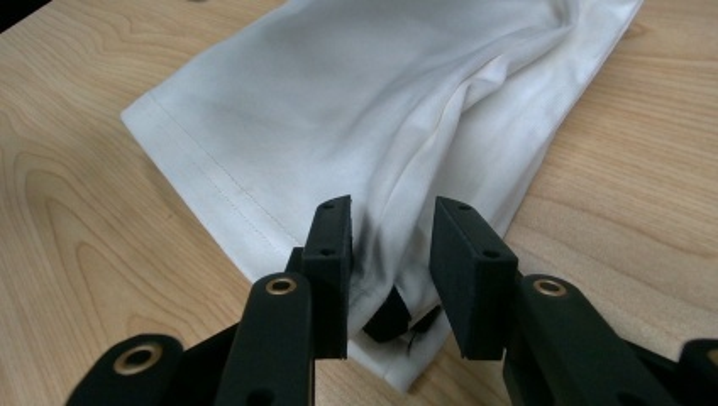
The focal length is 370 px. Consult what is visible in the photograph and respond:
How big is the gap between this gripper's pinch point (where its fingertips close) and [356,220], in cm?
1.1

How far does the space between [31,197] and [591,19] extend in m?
0.297

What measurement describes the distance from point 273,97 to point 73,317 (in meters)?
0.129

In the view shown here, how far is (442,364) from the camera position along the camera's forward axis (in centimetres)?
9.8

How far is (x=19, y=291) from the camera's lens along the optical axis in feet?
0.548

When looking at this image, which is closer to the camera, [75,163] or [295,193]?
[295,193]

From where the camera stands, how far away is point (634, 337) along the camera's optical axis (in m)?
0.098

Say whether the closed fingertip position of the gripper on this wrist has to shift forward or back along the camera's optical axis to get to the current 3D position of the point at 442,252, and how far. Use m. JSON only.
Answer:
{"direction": "back", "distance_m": 0.023}

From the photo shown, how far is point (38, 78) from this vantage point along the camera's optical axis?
294 mm

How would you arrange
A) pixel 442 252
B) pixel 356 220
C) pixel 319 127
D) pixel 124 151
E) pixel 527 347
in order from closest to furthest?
pixel 527 347 → pixel 442 252 → pixel 356 220 → pixel 319 127 → pixel 124 151

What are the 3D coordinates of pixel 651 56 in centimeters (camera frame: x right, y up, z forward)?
(11.8, 5.9, 14.8)

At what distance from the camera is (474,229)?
0.081 metres

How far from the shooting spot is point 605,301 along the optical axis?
0.104 metres

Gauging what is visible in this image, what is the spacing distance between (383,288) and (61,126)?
0.259 metres

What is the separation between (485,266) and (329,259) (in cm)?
3.0

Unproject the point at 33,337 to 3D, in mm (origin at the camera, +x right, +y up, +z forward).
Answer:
(-134, -56, 150)

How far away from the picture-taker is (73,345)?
0.468 feet

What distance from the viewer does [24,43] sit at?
35.0 centimetres

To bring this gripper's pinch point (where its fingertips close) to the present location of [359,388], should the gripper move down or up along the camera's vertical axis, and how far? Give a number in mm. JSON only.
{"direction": "down", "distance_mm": 44}

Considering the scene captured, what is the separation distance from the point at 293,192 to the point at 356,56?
0.080 metres

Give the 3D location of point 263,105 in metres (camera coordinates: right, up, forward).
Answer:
(-0.047, 0.048, 0.181)

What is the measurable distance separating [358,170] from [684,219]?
0.341ft

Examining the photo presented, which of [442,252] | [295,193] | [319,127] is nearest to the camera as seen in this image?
[442,252]

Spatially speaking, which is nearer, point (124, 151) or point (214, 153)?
point (214, 153)

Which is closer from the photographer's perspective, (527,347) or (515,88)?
(527,347)

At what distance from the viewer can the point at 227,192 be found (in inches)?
6.34

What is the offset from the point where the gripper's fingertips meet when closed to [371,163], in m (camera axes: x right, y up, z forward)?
(-0.004, 0.021, 0.023)
